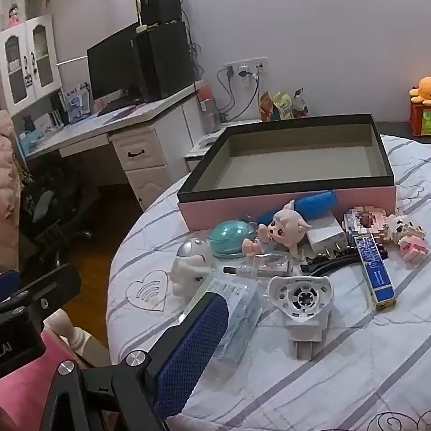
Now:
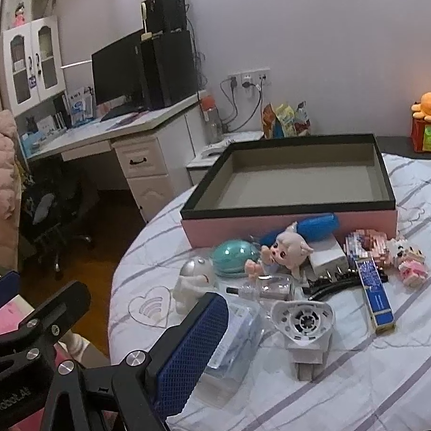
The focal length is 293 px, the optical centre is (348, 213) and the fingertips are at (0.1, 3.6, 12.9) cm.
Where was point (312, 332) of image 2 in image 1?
[311, 308]
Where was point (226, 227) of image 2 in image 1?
[223, 207]
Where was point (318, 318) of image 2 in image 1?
[316, 295]
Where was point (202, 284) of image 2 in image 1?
[199, 264]
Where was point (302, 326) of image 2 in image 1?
[300, 303]
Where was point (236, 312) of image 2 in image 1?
[233, 291]
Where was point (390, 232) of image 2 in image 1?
[389, 209]
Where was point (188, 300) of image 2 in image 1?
[185, 282]
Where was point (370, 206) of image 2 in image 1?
[368, 182]
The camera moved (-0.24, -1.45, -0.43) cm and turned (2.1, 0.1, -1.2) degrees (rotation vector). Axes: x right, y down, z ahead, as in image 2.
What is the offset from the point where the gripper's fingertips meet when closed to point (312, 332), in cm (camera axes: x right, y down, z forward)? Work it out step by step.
Match in image 1: (311, 308)
Lens distortion: too large to triangulate
Depth ≈ 23.6 cm
Right of the camera ≈ -3.0 cm
Down from the camera ≈ 10.2 cm
Offset = (right, down, depth) - fingertips = (-3.0, 10.2, 23.6) - (0.1, 3.6, 12.9) = (-3.1, 6.6, 10.7) cm
Between the fingers? no
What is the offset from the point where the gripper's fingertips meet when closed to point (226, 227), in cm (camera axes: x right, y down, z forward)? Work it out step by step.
Match in image 1: (223, 207)
Lens distortion: small
With the camera's turn undone = (223, 207) rotated by (-2.1, -0.1, 1.2) degrees = (222, 215)
Disparity in y = 215 - 227 = -12 px
Pixels from centre = 215 - 213 = 2 px
Depth = (focal length × move down - pixels from centre × move ahead) / disparity = (293 × (-1.45) - 2 × (-0.43)) / (-12) = (-424.85 - (-0.86)) / (-12) = -423.99 / (-12) = 35.3 cm
Right of the camera ≈ -15.6 cm
Down from the camera ≈ 1.7 cm
Offset = (right, down, depth) - fingertips = (-15.6, 1.7, 35.3) - (0.1, 3.6, 12.9) = (-15.7, -1.9, 22.4) cm
Between the fingers? no
